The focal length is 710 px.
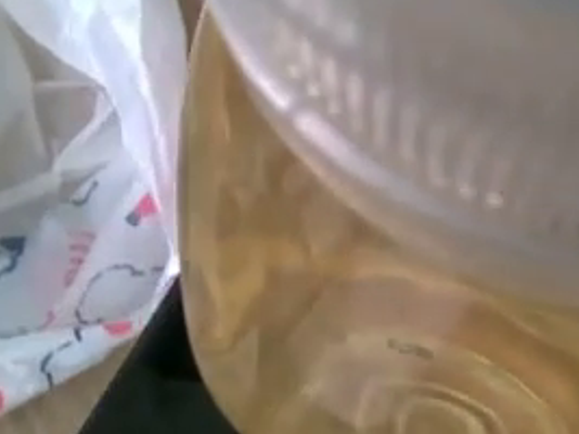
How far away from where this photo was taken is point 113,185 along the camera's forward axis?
384 millimetres

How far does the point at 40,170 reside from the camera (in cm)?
38.5

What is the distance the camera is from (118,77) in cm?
29.1

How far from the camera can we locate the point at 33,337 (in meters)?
0.282

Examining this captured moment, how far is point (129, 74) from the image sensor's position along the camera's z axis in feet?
0.955

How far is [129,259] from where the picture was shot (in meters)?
0.333

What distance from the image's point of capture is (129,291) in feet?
1.047

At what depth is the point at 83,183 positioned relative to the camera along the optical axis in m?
0.388

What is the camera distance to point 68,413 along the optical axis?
0.333m
